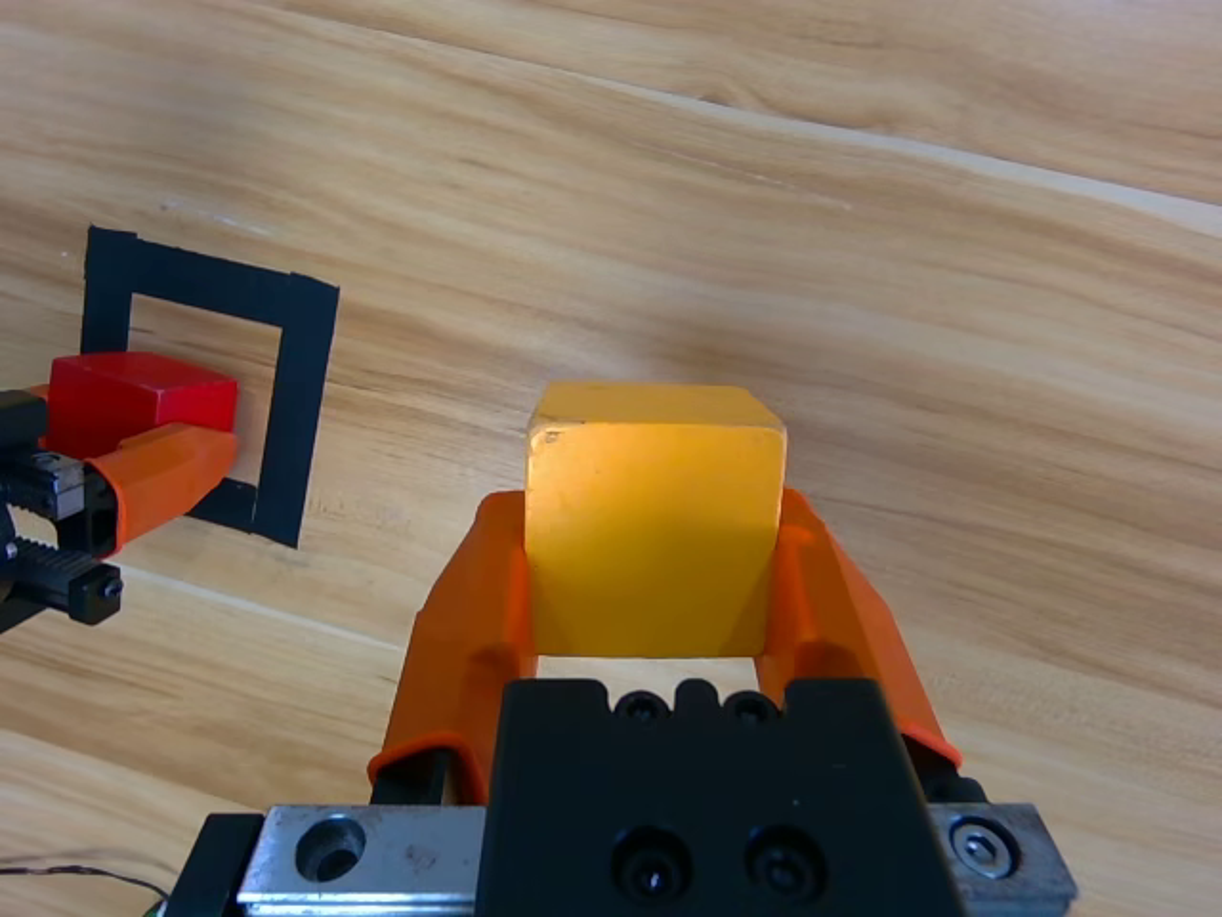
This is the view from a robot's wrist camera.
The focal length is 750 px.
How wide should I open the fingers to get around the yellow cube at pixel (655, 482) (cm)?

4.1 cm.

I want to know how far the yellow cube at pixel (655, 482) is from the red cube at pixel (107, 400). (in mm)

212 mm.

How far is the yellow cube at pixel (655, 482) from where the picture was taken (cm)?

12.0 cm.

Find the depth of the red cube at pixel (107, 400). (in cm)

24.2 cm.

